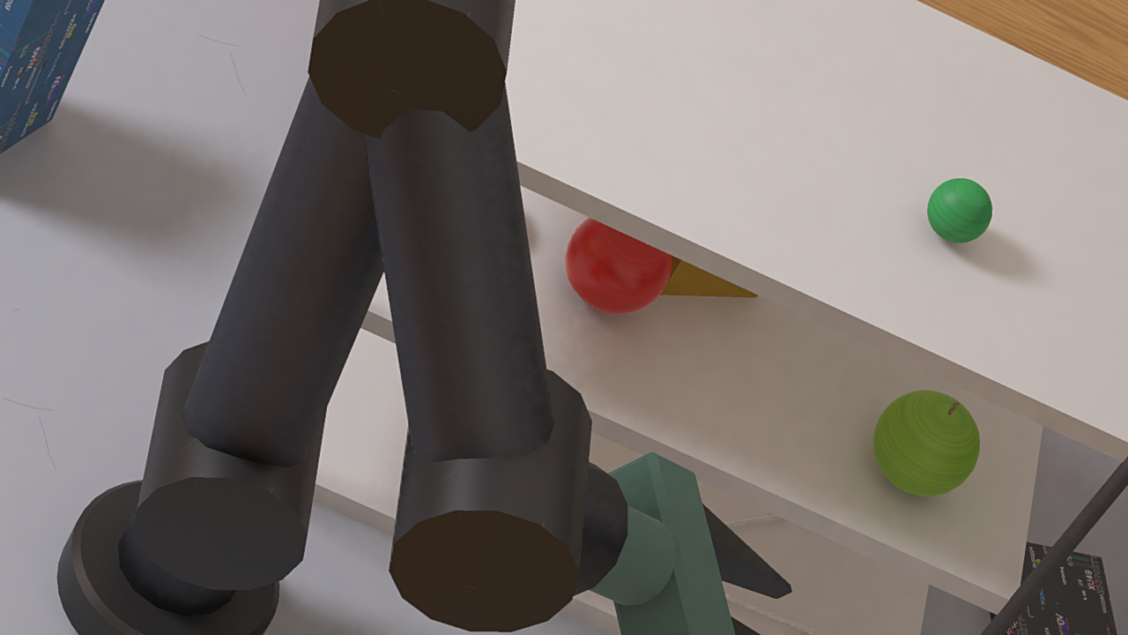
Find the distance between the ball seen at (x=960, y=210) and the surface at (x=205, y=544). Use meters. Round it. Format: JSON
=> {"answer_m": 0.5}
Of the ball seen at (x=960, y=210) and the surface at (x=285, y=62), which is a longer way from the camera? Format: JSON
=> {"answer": "surface at (x=285, y=62)"}
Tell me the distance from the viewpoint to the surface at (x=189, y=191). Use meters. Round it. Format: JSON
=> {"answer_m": 2.3}
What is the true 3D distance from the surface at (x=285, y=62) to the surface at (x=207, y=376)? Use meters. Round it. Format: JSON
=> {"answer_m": 0.5}
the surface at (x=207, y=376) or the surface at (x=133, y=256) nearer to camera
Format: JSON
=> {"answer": "surface at (x=207, y=376)"}
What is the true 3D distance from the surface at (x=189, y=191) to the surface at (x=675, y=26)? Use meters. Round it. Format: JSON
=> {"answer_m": 0.4}
